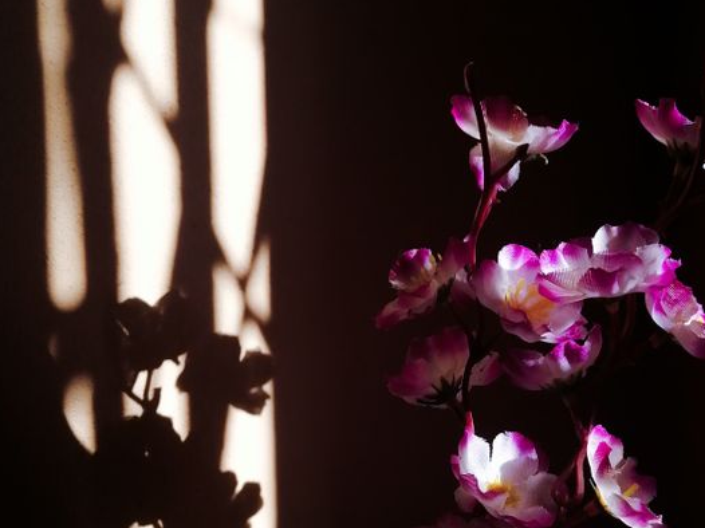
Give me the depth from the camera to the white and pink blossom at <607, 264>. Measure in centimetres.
62.7 centimetres
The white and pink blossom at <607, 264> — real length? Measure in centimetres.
4.4 centimetres
